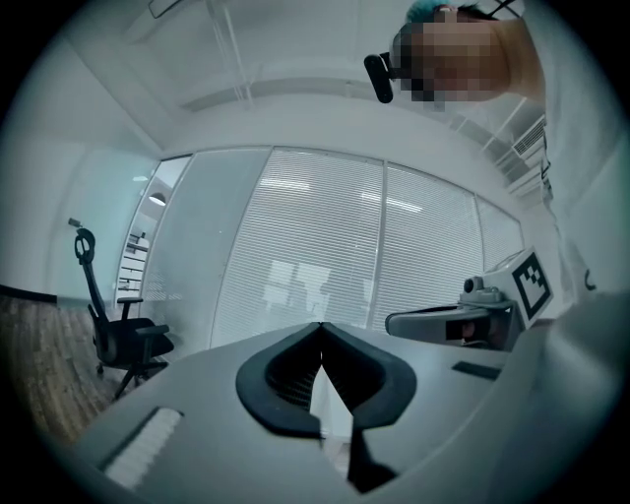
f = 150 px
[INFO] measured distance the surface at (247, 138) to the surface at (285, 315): 184.2 cm
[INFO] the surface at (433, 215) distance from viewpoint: 108.0 cm
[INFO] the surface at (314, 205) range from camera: 114.2 cm
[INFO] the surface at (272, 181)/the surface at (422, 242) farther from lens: The surface at (272, 181)
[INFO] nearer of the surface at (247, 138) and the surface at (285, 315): The surface at (285, 315)
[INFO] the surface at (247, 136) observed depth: 135.7 cm
